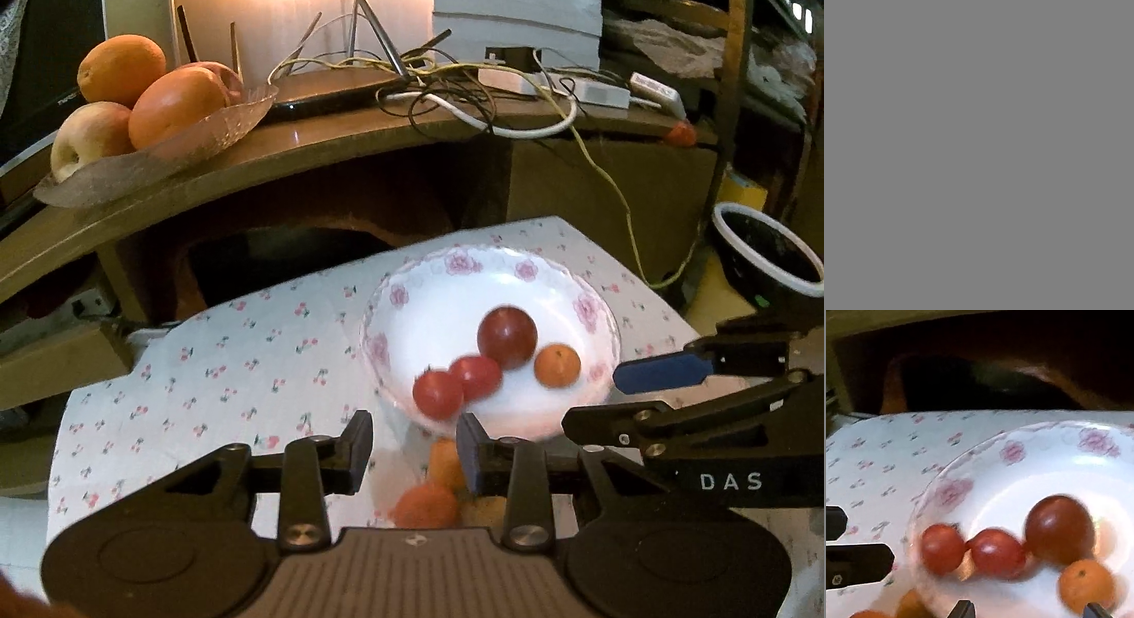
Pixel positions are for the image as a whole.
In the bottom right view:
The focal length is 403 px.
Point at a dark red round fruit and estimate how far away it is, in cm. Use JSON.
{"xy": [1059, 528], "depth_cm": 22.0}
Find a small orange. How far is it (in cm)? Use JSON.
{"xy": [1085, 584], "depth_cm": 20.3}
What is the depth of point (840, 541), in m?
0.29
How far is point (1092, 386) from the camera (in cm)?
38.9
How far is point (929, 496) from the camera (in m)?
0.27
